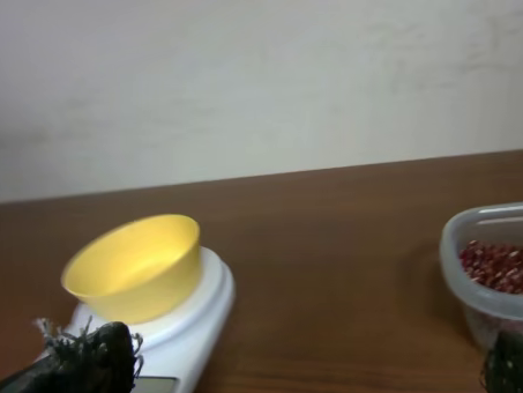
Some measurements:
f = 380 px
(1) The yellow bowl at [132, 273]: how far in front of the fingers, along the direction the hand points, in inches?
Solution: 9.7in
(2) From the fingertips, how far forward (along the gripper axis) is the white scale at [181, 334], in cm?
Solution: 17.2cm
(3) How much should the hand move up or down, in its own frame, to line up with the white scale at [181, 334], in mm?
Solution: 159mm down
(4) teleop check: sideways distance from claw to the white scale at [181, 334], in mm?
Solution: 115mm to the left
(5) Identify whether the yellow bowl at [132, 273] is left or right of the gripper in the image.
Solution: left
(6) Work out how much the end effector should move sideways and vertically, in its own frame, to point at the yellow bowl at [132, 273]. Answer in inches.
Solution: 7.4in to the left / 5.8in down
